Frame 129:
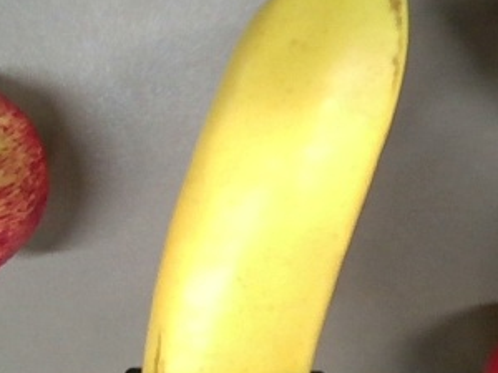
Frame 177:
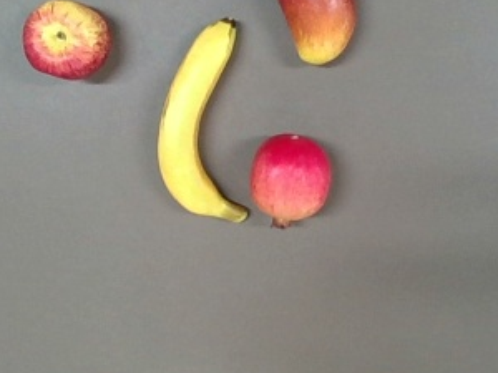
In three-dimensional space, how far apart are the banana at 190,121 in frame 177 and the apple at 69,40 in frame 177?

12.7cm

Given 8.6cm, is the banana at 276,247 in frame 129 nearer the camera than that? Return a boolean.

false

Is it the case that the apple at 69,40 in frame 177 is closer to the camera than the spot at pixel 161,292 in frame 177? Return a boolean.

true

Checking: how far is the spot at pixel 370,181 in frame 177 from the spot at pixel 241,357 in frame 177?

22.4cm

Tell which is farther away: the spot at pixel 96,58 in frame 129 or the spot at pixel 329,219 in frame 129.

the spot at pixel 96,58 in frame 129

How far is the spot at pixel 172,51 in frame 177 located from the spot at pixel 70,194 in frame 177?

17.5cm

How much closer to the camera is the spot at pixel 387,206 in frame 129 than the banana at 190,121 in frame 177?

35.6cm

